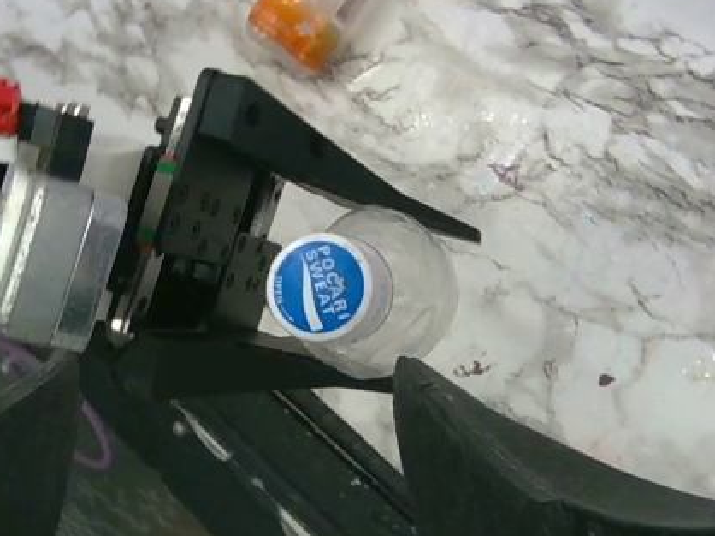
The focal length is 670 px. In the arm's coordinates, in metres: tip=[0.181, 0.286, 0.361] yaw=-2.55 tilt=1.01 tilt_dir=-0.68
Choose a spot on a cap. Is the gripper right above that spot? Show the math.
Cap: pixel (329, 281)
Where the gripper would land: (352, 359)
Gap right in the picture ≈ 0.011 m, ignoring height (the point only appears left of the landing spot because of the viewpoint)
Gap up in the picture ≈ 0.022 m
Picture right, in the arm's axes = (cos(yaw), sin(yaw)) = (cos(-2.55), sin(-2.55)) = (-0.830, -0.558)
Picture up, in the arm's axes = (-sin(yaw), cos(yaw)) = (0.558, -0.830)
Move = gap right × picture right + gap up × picture up = 0.011 × (-0.830, -0.558) + 0.022 × (0.558, -0.830) = (0.003, -0.024) m
Target = tip + move = (0.181, 0.286) + (0.003, -0.024) = (0.184, 0.262) m
Distance to move = √(0.003² + (-0.024)²) = 0.024 m
Lined up (within 0.02 m)? 0.024 ≥ 0.02, so no
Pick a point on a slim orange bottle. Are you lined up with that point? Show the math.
Slim orange bottle: pixel (301, 16)
Where the gripper would land: (352, 359)
Gap right in the picture ≈ -0.097 m
Gap up in the picture ≈ 0.228 m
Picture right, in the arm's axes = (cos(yaw), sin(yaw)) = (cos(-2.55), sin(-2.55)) = (-0.830, -0.558)
Picture up, in the arm's axes = (-sin(yaw), cos(yaw)) = (0.558, -0.830)
Move = gap right × picture right + gap up × picture up = -0.097 × (-0.830, -0.558) + 0.228 × (0.558, -0.830) = (0.208, -0.135) m
Target = tip + move = (0.181, 0.286) + (0.208, -0.135) = (0.389, 0.151) m
Distance to move = √(0.208² + (-0.135)²) = 0.248 m
Lined up (within 0.02 m)? 0.248 ≥ 0.02, so no
